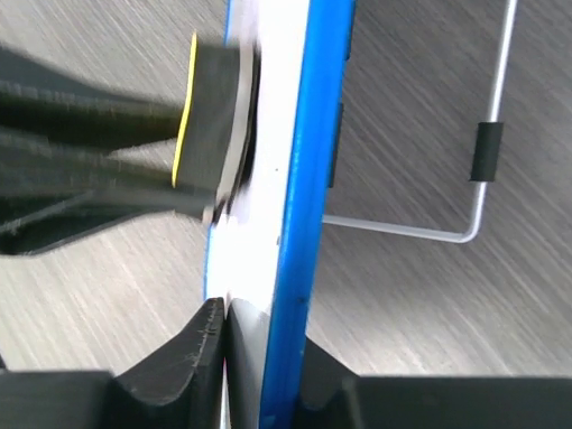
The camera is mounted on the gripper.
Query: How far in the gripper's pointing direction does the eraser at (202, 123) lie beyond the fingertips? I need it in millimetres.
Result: around 14 millimetres
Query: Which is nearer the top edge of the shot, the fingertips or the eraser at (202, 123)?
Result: the eraser at (202, 123)
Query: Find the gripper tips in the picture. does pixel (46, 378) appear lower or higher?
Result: lower
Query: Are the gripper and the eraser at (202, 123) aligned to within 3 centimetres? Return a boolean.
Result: false
